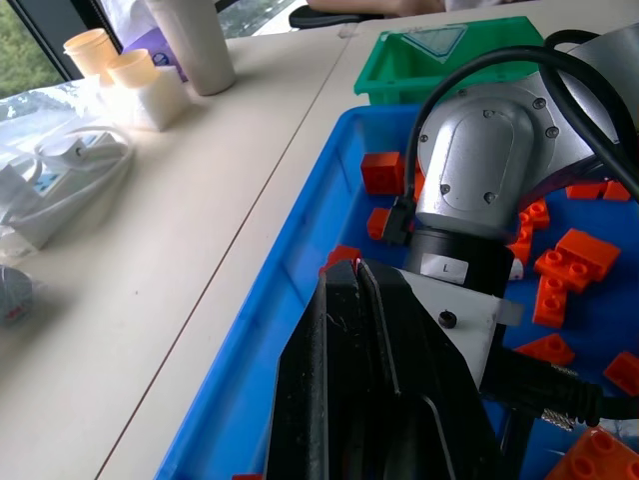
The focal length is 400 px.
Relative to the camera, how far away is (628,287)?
229 millimetres

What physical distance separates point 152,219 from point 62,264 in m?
0.10

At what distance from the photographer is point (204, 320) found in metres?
0.30

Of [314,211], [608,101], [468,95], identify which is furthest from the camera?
[314,211]

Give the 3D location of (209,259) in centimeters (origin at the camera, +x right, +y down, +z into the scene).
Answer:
(-9.6, 1.6, 34.3)

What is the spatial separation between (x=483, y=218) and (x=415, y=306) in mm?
102

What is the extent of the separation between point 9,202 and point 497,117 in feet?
1.41

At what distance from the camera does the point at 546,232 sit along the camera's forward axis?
0.27 metres

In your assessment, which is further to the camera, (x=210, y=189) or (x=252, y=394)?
(x=210, y=189)

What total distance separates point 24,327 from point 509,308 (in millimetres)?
384

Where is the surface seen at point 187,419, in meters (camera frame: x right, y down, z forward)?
(-0.060, 0.081, 0.177)

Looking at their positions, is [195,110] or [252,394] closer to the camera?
[252,394]

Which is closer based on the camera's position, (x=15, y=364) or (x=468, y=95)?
(x=468, y=95)

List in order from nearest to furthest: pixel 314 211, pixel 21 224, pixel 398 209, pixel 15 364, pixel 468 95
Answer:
pixel 468 95
pixel 398 209
pixel 314 211
pixel 15 364
pixel 21 224

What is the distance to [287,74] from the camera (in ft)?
1.89

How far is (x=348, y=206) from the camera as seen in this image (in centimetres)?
33.1

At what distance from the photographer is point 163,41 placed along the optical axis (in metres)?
0.56

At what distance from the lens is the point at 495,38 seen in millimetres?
378

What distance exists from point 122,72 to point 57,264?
261mm

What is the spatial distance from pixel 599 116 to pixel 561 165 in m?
0.02

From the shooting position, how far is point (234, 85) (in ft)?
1.93

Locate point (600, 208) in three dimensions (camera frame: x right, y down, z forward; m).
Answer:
(0.197, -0.023, 0.273)

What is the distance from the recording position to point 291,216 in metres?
0.26
